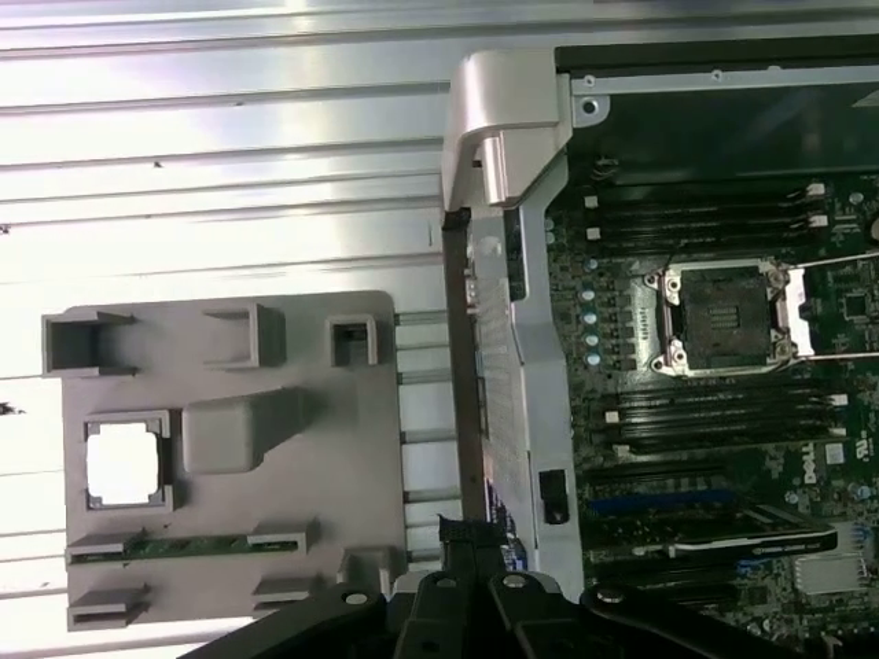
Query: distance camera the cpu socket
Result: 35.6 cm
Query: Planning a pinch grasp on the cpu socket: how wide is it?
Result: 9.0 cm
